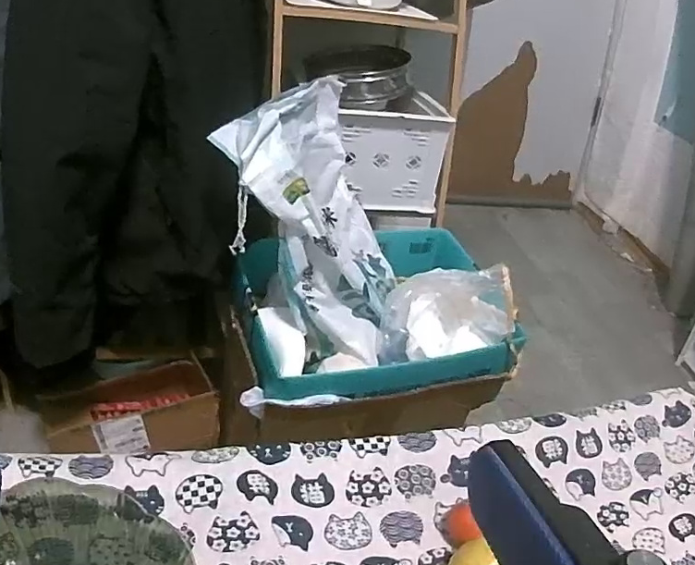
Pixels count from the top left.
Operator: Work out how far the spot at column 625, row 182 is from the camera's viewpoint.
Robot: Roughly 1.84 m.
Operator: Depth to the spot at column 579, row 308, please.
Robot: Roughly 1.51 m.
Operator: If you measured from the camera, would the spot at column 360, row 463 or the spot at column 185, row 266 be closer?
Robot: The spot at column 360, row 463.
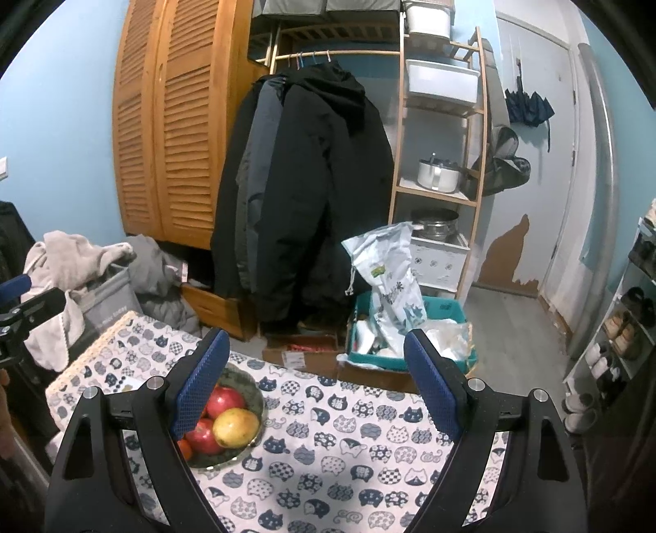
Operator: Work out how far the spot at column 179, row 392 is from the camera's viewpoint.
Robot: Roughly 0.07 m.
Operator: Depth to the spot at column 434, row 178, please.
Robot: Roughly 0.72 m.
